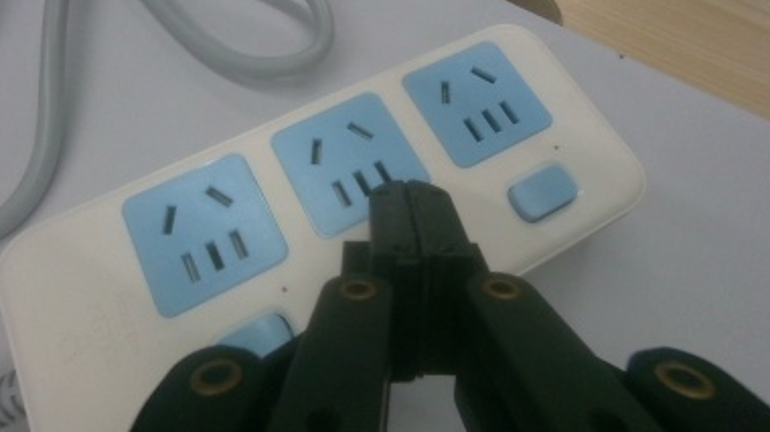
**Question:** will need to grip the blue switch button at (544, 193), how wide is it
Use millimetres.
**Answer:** 11 millimetres.

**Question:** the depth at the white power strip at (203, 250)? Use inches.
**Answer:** 4.3 inches.

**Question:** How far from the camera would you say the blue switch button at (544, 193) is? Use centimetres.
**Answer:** 11.8 centimetres.

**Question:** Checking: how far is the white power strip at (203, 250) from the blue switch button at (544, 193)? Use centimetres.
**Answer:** 9.0 centimetres.

